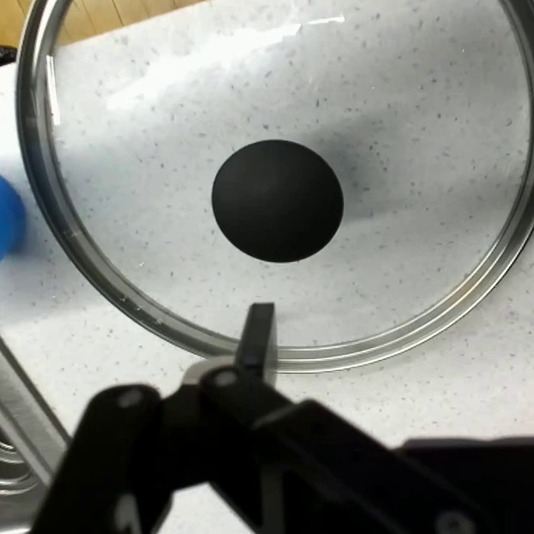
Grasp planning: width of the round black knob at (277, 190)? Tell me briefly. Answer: Edge to edge, the round black knob at (277, 190) spans 5.8 centimetres.
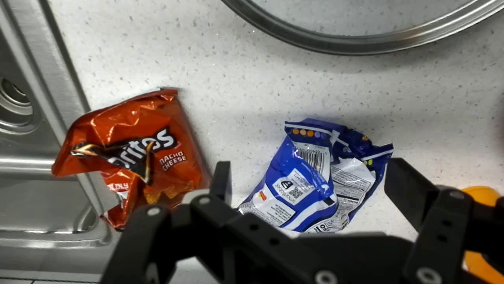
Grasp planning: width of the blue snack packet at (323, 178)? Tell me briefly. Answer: Edge to edge, the blue snack packet at (323, 178) spans 9.6 centimetres.
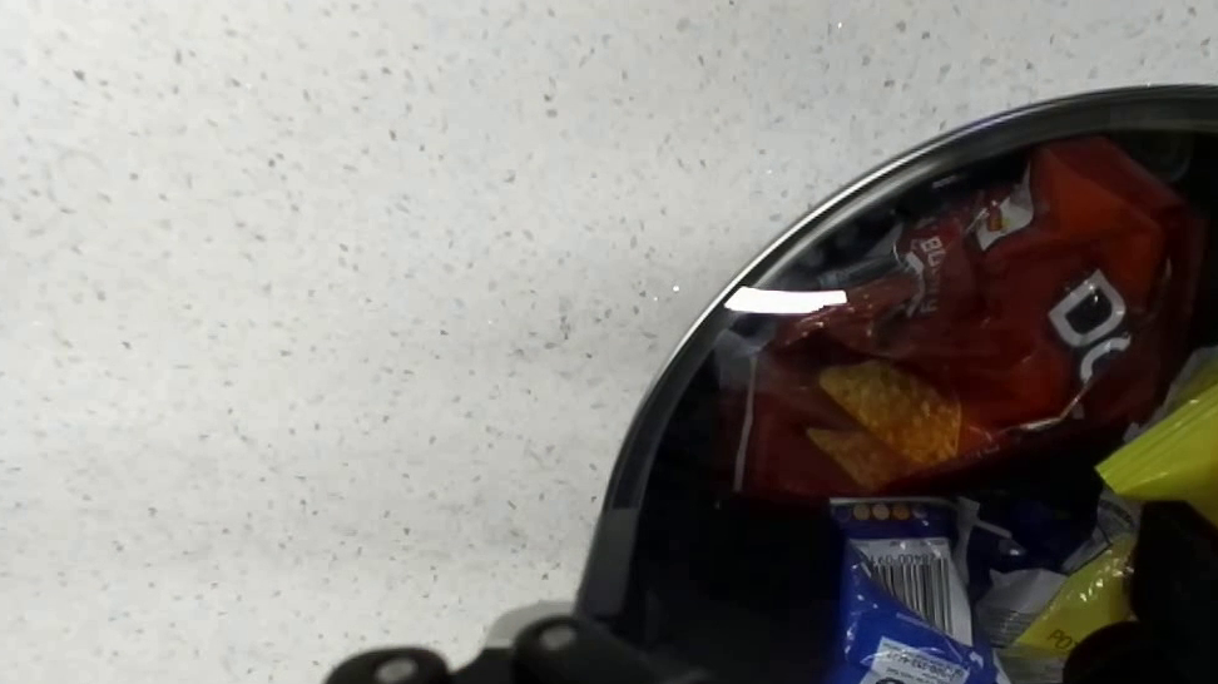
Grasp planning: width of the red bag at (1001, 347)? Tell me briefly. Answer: Edge to edge, the red bag at (1001, 347) spans 7.0 centimetres.
